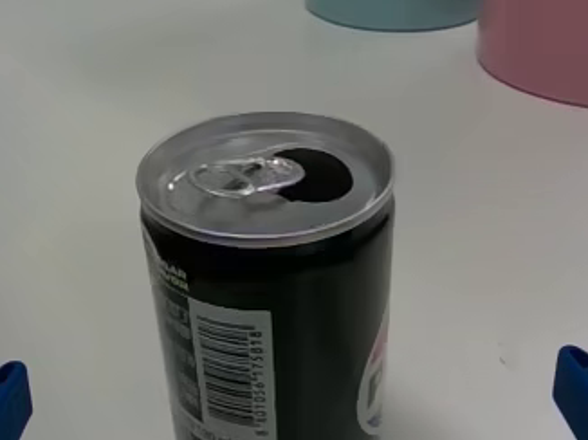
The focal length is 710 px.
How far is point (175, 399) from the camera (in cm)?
15.6
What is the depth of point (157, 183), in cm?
14.1
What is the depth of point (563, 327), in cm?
25.1
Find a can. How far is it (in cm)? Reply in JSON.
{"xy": [269, 271], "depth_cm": 12.6}
